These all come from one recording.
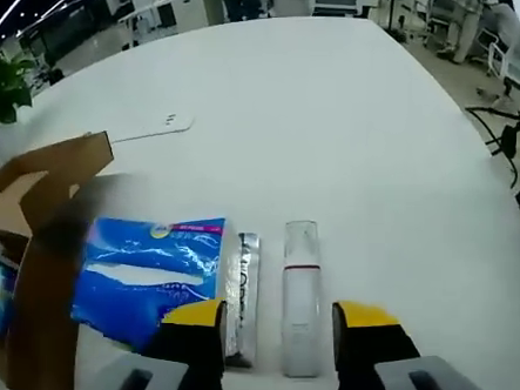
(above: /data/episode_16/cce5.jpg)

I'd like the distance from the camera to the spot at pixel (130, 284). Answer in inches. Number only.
6.1
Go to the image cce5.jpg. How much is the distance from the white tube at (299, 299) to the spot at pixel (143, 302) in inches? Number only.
4.4
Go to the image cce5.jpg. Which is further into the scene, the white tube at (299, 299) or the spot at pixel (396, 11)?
spot at pixel (396, 11)
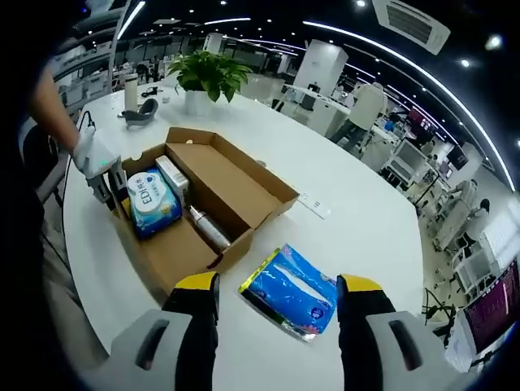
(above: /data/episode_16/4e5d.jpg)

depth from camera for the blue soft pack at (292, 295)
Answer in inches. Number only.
8.6
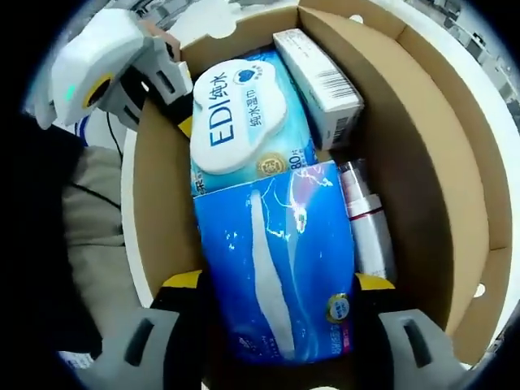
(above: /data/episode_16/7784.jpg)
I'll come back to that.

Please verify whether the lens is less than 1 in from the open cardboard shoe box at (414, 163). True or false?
False.
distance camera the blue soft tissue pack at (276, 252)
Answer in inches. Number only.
3.2
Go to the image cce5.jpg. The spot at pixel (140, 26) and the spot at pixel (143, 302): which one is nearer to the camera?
spot at pixel (143, 302)
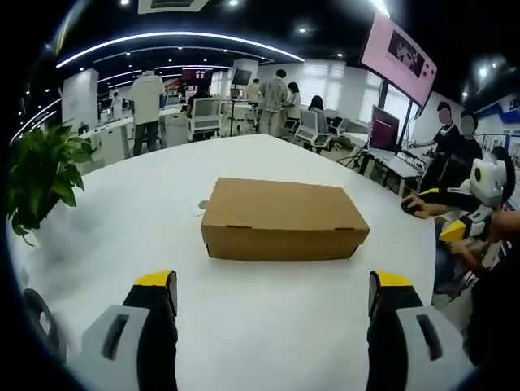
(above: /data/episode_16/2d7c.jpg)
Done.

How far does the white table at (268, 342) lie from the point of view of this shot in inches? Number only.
7.2
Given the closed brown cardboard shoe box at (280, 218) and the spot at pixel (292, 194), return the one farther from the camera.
spot at pixel (292, 194)
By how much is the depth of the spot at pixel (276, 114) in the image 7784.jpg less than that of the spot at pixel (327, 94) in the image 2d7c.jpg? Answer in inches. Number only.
158.0
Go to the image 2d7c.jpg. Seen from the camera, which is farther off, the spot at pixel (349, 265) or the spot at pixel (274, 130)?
spot at pixel (274, 130)
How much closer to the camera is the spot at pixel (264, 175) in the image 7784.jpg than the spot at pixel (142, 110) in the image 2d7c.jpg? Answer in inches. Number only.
59.7
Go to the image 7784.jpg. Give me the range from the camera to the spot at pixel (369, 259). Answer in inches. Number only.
4.0
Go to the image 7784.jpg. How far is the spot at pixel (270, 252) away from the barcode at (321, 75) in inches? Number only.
4.5
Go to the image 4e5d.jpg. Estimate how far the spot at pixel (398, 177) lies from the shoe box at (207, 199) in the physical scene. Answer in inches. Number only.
102.5
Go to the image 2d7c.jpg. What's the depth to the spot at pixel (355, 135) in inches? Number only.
80.3
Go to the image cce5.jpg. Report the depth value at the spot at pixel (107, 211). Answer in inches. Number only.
11.0
